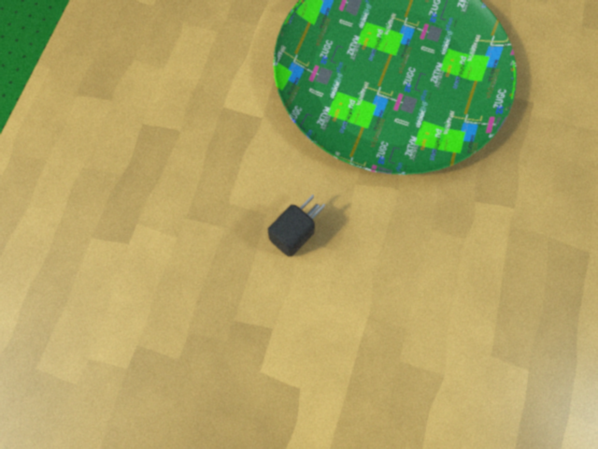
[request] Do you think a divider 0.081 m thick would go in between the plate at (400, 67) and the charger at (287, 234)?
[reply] No
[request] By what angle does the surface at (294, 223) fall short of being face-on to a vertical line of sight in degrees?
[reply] 0 degrees
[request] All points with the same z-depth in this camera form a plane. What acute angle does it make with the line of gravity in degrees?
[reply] 72 degrees
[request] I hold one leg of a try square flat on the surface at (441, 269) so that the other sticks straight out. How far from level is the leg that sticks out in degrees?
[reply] 90 degrees
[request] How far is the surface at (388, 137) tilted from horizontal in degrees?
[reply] 0 degrees
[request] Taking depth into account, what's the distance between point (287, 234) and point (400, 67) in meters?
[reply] 0.214 m
